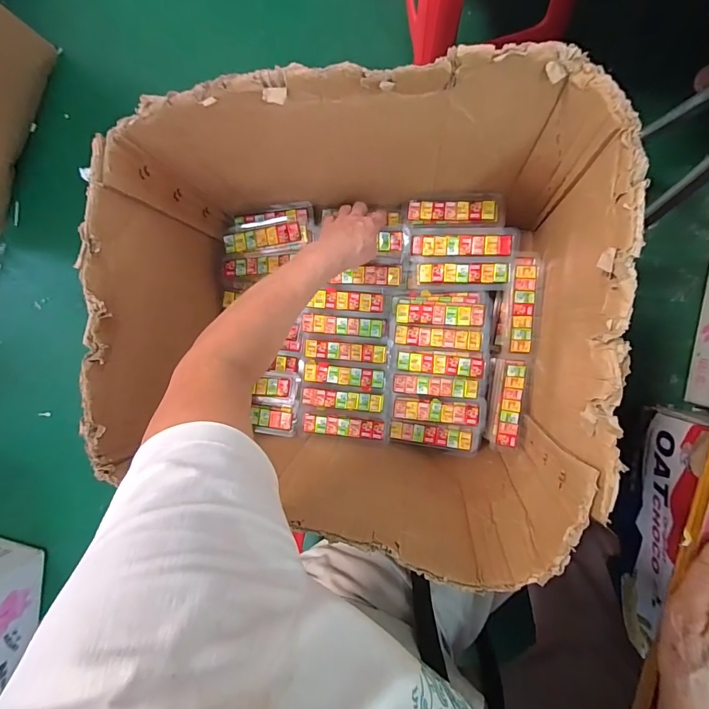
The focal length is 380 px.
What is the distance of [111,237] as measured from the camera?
0.398 metres

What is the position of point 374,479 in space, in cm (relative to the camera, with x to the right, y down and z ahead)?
(2.6, 16.0, 48.3)

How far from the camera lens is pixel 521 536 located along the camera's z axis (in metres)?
0.384

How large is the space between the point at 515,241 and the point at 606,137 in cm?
18.8

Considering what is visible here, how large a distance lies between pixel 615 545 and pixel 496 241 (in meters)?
0.799

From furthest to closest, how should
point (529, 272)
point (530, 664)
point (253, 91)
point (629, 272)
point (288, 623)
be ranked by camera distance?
1. point (530, 664)
2. point (529, 272)
3. point (253, 91)
4. point (629, 272)
5. point (288, 623)

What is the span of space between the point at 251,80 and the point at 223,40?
0.952 meters

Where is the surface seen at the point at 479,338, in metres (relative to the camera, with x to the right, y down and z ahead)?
(0.175, -0.022, 0.530)

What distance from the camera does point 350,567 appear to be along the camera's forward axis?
1.452 feet

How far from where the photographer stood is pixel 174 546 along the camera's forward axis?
0.183 meters

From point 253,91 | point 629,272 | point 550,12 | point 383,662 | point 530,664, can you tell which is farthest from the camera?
point 550,12

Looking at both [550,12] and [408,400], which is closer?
[408,400]

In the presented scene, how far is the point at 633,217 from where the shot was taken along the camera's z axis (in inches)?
12.07

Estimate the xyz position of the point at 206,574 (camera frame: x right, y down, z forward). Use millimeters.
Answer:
(-70, 104, 178)

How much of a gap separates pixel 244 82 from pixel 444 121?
20.9 cm

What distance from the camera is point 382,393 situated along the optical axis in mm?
571

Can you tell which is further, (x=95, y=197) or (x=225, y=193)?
(x=225, y=193)

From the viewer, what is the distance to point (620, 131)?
31.4cm

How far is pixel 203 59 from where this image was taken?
41.52 inches

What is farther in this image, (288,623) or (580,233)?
(580,233)

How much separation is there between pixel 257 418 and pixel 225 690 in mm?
450

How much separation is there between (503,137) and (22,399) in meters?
1.645

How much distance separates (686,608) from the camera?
0.259m
